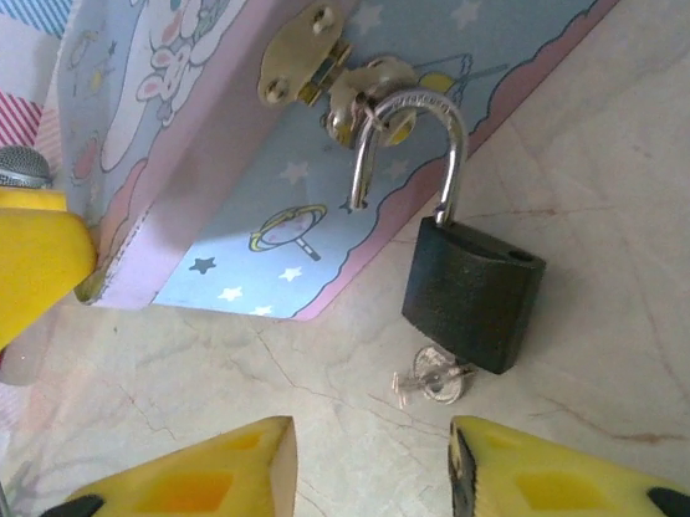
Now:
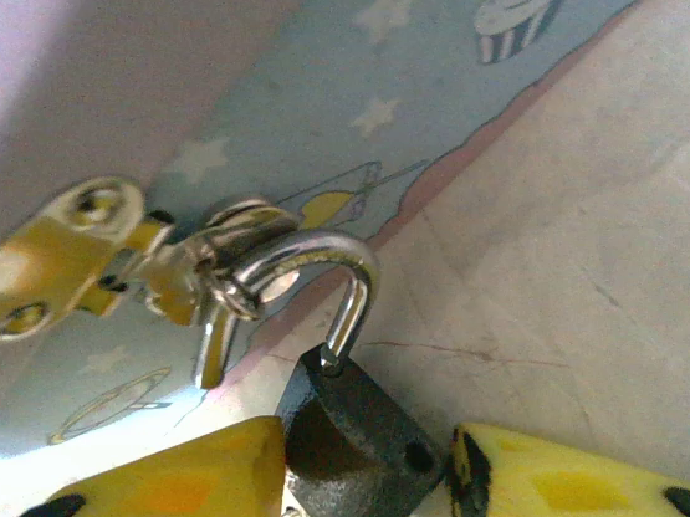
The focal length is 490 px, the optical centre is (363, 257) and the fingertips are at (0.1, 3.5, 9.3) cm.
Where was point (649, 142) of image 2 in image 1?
[675, 40]
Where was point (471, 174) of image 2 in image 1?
[545, 88]
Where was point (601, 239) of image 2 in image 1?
[639, 113]
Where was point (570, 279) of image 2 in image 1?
[616, 145]
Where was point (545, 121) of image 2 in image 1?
[597, 42]
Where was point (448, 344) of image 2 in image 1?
[524, 208]
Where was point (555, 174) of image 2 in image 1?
[605, 75]
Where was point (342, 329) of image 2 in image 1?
[447, 186]
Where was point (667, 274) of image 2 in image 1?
[689, 128]
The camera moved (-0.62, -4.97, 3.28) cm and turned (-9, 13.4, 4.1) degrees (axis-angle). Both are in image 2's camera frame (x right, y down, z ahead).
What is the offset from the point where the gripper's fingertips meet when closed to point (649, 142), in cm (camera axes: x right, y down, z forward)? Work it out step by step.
In image 1: (675, 40)
Lens distortion: small
Without the rotation = (675, 40) rotated by (9, -13.4, -4.1) degrees = (533, -47)
Shift in y = -47 - 142 = -189 px
Pixels from centre = -47 - 257 = -304 px
Depth = (focal length · move down - pixels from centre · move ahead) / shift = (490 · (-4.97) - (-304) · 3.28) / (-189) = (-2435.3 - (-997.12)) / (-189) = -1438.18 / (-189) = 7.6 cm
Right of the camera = (x - centre x) · depth / focal length = (649 - 363) · 7.6 / 490 = 4.4 cm
Down from the camera = (y - centre y) · depth / focal length = (142 - 257) · 7.6 / 490 = -1.8 cm
From the fingertips = (right, down, depth) - fingertips = (4.4, -1.8, 7.6) - (0.1, 3.5, 9.3) = (4.3, -5.3, -1.7) cm
If I closed now, would that point be between the fingertips? no
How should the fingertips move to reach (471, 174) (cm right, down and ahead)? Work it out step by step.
In image 1: (545, 88)
Lens distortion: small
Without the rotation = (545, 88) rotated by (9, -13.4, -4.1) degrees = (416, -1)
Shift in y = -1 - 174 = -175 px
Pixels from centre = -1 - 257 = -258 px
Depth = (focal length · move down - pixels from centre · move ahead) / shift = (490 · (-4.97) - (-258) · 3.28) / (-175) = (-2435.3 - (-846.24)) / (-175) = -1589.06 / (-175) = 9.1 cm
Right of the camera = (x - centre x) · depth / focal length = (471 - 363) · 9.1 / 490 = 2.0 cm
Down from the camera = (y - centre y) · depth / focal length = (174 - 257) · 9.1 / 490 = -1.5 cm
From the fingertips = (right, down, depth) - fingertips = (2.0, -1.5, 9.1) - (0.1, 3.5, 9.3) = (1.9, -5.0, -0.2) cm
If I closed now, would that point be between the fingertips? no
